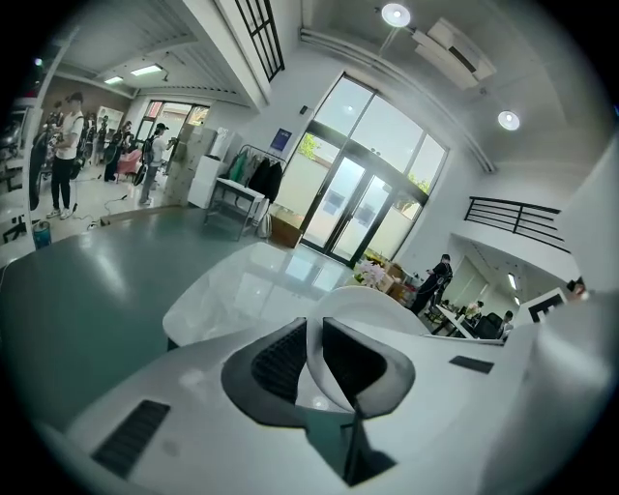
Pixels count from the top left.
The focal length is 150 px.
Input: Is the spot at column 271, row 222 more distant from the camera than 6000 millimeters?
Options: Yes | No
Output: No
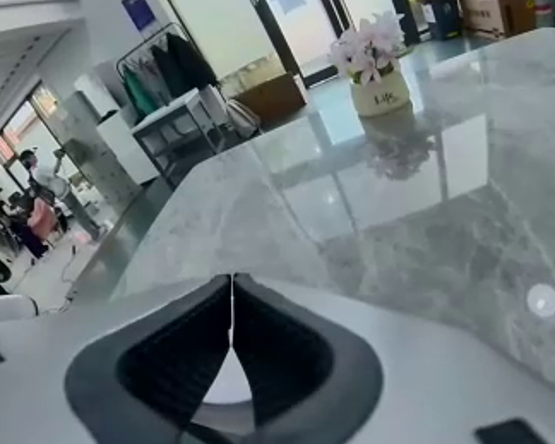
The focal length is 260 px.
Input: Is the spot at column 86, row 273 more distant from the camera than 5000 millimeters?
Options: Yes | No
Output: No
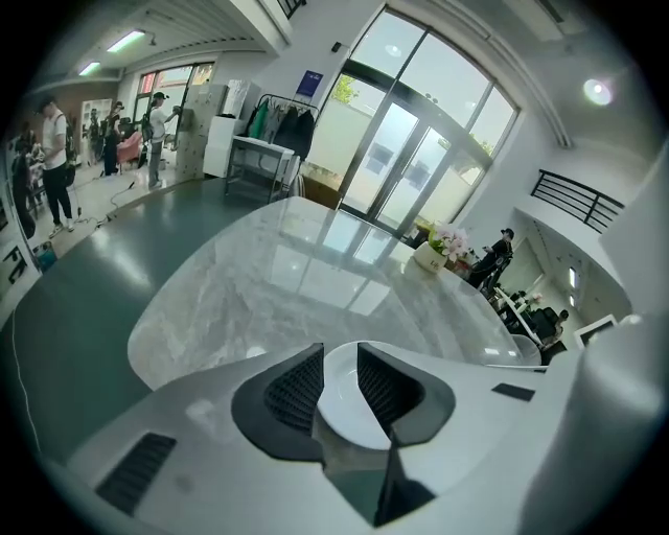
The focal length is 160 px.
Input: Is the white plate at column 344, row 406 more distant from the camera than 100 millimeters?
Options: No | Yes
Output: Yes
